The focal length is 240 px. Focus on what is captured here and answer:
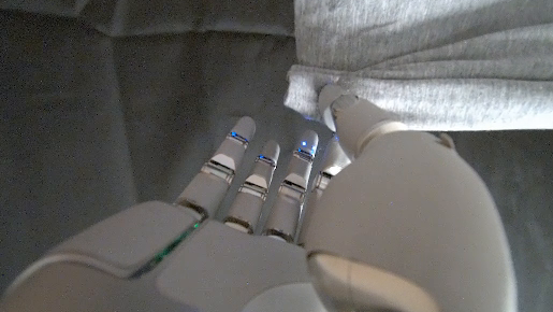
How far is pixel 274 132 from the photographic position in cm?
31.5

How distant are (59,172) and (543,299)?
0.88m

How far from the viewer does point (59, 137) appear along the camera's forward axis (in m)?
0.28

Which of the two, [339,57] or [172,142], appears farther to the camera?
[172,142]

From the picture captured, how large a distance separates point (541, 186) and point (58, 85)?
78.3 centimetres

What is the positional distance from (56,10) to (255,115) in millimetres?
216

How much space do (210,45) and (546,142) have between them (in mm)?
621

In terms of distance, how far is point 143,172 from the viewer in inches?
11.64

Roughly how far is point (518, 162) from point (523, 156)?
0.02 meters

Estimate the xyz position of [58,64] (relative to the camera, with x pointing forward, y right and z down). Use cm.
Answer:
(27.6, -22.4, -8.6)

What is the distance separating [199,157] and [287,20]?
19.0 centimetres

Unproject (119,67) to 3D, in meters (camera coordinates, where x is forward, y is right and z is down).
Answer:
(0.285, -0.169, -0.088)

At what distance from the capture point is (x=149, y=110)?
292 millimetres

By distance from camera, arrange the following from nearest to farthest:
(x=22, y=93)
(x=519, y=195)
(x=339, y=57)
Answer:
(x=339, y=57)
(x=22, y=93)
(x=519, y=195)

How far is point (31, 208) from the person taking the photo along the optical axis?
28.5 centimetres

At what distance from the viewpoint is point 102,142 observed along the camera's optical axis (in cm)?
28.7

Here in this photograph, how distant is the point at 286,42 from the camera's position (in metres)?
0.31

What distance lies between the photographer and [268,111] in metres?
0.31

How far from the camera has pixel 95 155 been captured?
0.944 feet

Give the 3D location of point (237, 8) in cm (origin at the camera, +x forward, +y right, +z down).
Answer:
(29.8, -4.3, -15.8)

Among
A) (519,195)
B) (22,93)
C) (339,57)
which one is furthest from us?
(519,195)

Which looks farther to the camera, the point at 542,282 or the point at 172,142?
the point at 542,282

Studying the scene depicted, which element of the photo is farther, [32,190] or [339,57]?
[32,190]
